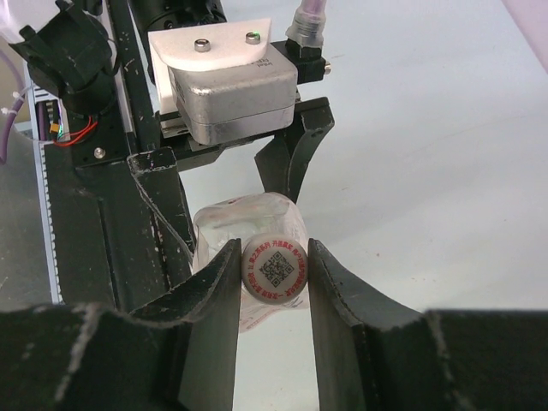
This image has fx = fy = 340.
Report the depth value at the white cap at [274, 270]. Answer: 13.8 centimeters
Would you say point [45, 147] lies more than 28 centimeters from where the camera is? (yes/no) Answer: yes
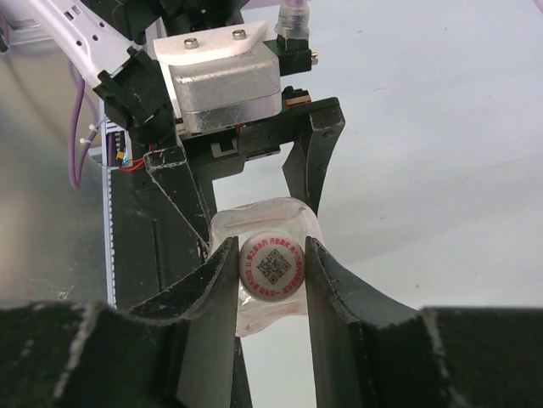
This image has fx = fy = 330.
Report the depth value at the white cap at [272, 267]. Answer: 13.6 centimeters
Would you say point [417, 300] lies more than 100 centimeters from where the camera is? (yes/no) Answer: no
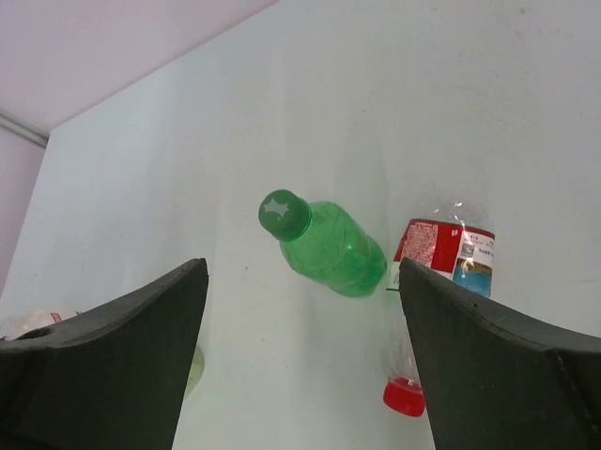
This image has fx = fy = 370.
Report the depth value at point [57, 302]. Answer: 60.4 centimeters
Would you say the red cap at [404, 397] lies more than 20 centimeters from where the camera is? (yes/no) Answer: yes
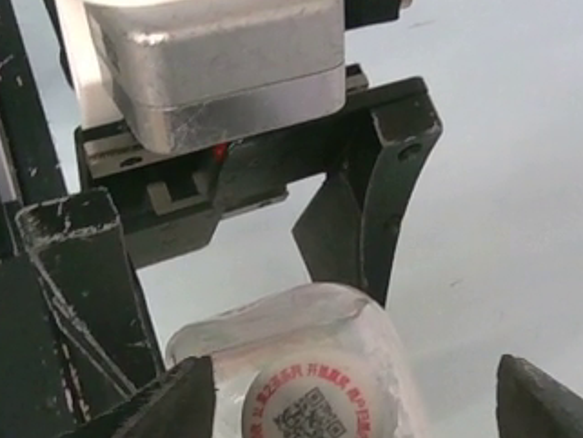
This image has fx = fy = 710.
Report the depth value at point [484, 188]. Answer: 54.2 centimeters
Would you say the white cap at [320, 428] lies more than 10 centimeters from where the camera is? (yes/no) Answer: yes
